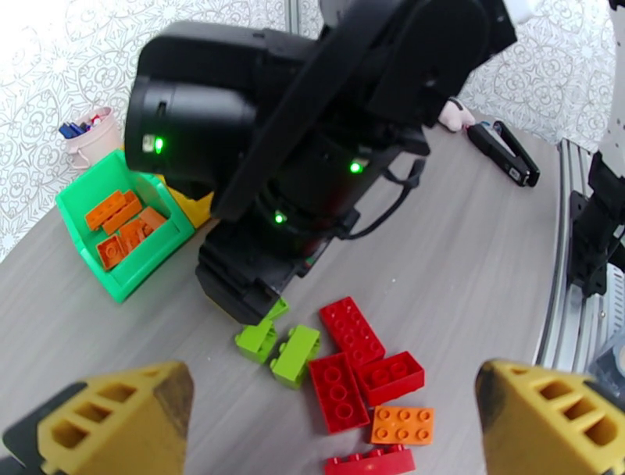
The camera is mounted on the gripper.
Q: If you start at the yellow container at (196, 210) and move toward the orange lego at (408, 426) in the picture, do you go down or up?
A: down
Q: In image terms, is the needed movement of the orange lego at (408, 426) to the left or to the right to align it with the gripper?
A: left
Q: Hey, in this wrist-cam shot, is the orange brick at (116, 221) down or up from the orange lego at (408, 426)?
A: up
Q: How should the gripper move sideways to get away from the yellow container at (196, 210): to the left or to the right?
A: right
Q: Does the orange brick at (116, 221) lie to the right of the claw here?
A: no
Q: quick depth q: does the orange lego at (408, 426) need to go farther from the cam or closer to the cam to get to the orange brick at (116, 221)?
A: farther
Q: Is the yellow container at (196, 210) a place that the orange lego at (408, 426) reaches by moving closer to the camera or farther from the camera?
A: farther
